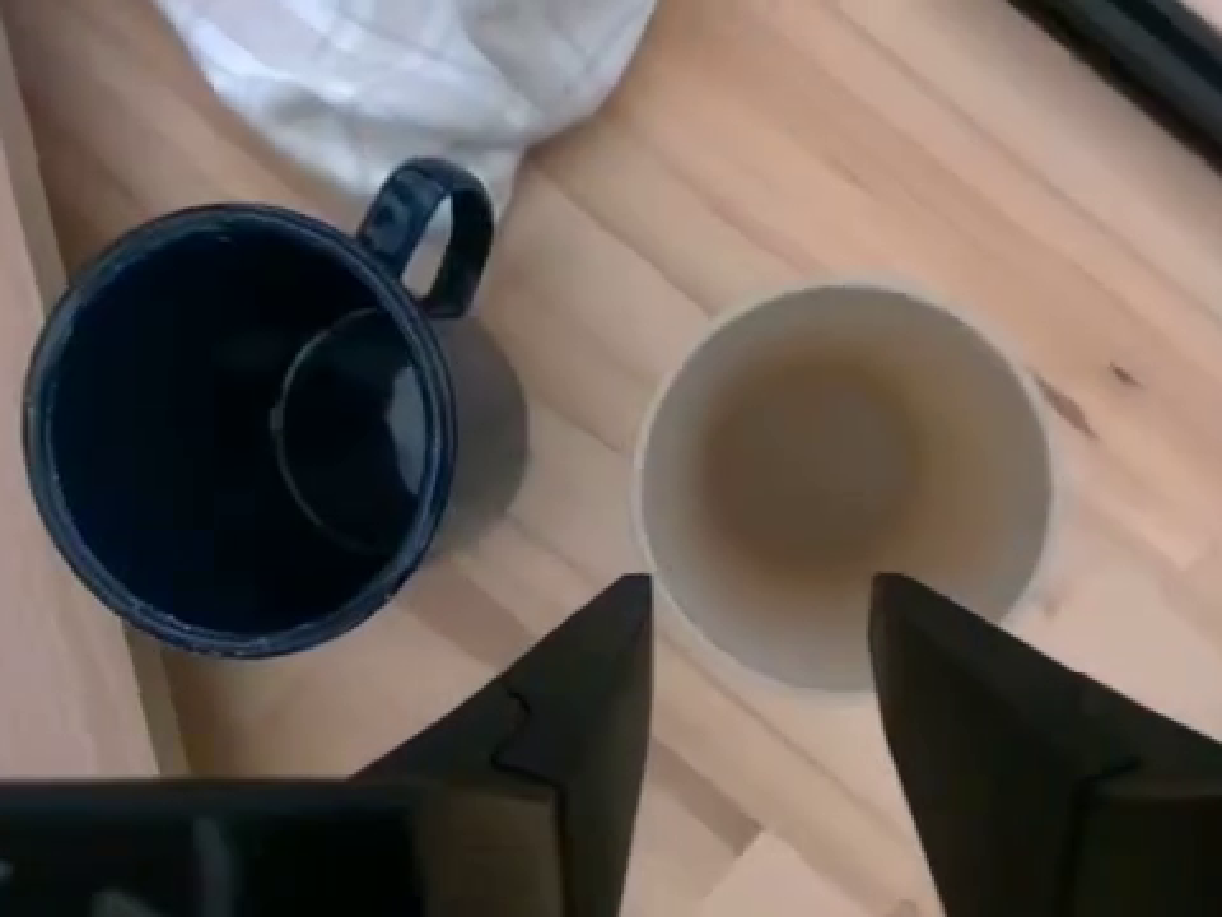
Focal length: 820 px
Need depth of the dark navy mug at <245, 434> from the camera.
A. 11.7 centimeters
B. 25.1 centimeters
B

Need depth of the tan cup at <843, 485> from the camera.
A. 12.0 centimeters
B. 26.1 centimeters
B

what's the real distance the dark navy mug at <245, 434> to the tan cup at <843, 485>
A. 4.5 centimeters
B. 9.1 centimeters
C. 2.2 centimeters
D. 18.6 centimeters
D

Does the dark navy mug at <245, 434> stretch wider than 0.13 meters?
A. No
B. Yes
A

